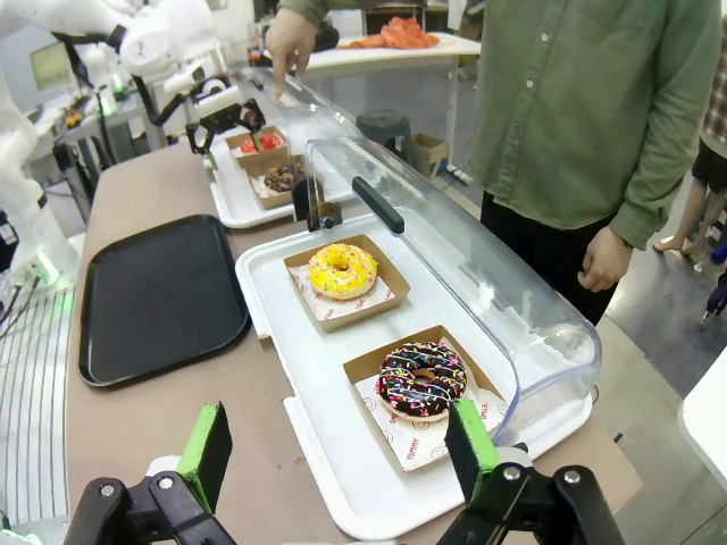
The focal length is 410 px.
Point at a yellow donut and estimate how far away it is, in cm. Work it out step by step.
Position in the image: (342, 269)
Opposite edges: (309, 271), (376, 271)
Size in the image = 376 - 309 = 67 px
Actual size ≈ 9.0 cm
Distance from the camera = focal length * actual size / size in the image = 410 * 9.0 / 67 = 55.1 cm
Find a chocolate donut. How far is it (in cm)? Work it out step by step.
Position in the image: (423, 375)
Opposite edges: (377, 380), (466, 380)
Size in the image = 466 - 377 = 89 px
Actual size ≈ 9.4 cm
Distance from the camera = focal length * actual size / size in the image = 410 * 9.4 / 89 = 43.3 cm
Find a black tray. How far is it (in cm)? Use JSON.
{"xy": [165, 305], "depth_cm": 56.6}
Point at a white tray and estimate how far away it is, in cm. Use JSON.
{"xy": [361, 483], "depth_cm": 36.9}
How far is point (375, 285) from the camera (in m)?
0.568
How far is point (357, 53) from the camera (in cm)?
159.7
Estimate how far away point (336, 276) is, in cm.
54.4
